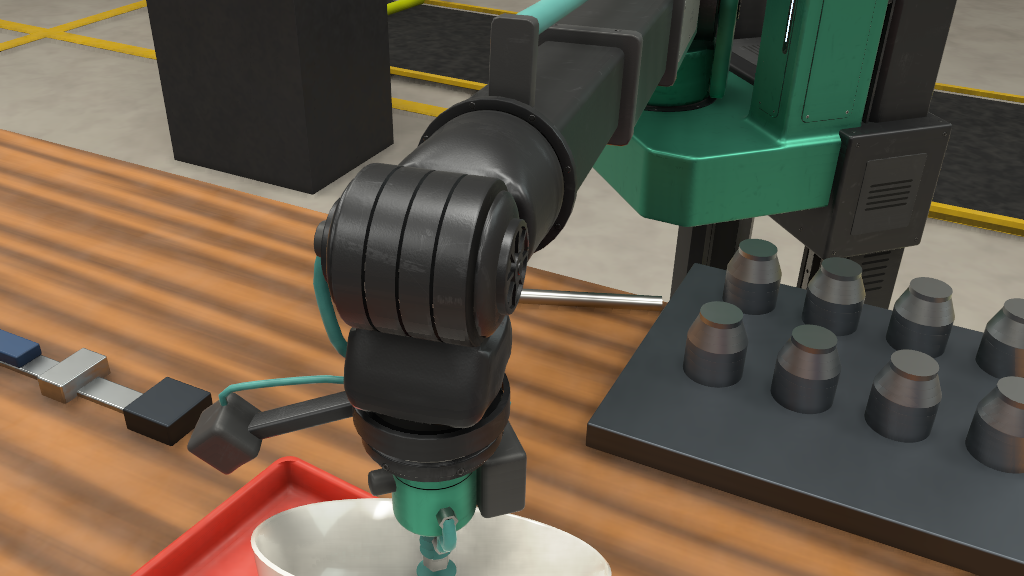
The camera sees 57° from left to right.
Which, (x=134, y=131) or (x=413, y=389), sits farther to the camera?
(x=134, y=131)

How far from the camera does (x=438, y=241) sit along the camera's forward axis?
34.6cm

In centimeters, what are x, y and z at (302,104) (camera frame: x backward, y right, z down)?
(-297.7, -65.9, -57.7)

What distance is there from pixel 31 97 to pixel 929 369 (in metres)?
3.96

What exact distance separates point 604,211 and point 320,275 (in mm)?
2720

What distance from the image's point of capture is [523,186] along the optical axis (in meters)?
0.40

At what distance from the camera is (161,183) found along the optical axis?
1199mm

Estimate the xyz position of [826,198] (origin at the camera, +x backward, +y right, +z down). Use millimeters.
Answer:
(-1168, 388, -110)

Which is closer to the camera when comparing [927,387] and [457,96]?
[927,387]

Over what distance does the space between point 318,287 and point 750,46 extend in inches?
45.59

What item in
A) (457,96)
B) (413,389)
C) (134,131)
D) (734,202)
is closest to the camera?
(413,389)

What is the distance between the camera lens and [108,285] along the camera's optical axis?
98.6 centimetres

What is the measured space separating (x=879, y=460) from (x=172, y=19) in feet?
9.44

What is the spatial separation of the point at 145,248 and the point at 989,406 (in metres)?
0.85

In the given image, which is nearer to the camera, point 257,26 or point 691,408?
point 691,408

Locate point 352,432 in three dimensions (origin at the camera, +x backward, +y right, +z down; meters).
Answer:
(-0.793, -0.134, 0.121)

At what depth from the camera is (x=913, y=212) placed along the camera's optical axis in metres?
1.21

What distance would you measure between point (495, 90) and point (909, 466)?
471mm

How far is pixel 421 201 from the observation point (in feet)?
1.16

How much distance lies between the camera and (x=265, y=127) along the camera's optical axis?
10.145 feet

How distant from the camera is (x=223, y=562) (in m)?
0.66

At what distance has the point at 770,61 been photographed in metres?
1.11

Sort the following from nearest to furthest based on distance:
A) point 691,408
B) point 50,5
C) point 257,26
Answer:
point 691,408 → point 257,26 → point 50,5
